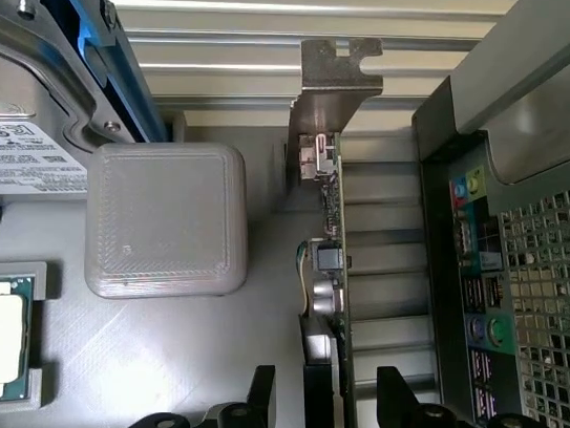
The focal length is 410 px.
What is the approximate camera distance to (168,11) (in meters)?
0.243

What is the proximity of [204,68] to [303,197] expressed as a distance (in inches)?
3.72

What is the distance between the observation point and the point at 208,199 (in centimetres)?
7.3

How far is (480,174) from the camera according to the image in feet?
0.624

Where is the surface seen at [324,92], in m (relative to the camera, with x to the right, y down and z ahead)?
(0.009, -0.028, 0.095)

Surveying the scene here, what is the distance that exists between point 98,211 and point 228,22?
206mm

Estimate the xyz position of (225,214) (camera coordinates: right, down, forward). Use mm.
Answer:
(-10, 0, 73)

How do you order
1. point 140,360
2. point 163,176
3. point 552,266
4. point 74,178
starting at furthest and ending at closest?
1. point 140,360
2. point 74,178
3. point 552,266
4. point 163,176

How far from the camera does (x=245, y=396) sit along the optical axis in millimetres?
198

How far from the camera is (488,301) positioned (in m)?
0.184

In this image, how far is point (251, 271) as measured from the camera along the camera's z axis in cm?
21.0

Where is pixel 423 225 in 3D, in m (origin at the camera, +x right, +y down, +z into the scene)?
(0.077, 0.006, 0.227)

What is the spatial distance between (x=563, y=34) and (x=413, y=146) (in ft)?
0.376

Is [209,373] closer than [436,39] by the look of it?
Yes

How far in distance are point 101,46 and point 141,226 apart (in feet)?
0.165

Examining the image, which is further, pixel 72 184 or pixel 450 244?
pixel 450 244

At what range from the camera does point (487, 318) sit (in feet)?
0.609

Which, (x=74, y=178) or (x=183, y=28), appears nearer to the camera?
(x=74, y=178)

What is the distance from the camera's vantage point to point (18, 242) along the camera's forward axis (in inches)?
7.87

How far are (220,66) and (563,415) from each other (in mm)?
229

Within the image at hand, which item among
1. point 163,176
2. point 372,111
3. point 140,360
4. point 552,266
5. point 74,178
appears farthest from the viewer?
point 372,111

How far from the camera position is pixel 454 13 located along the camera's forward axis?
0.261 metres

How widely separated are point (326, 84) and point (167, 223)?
49 mm
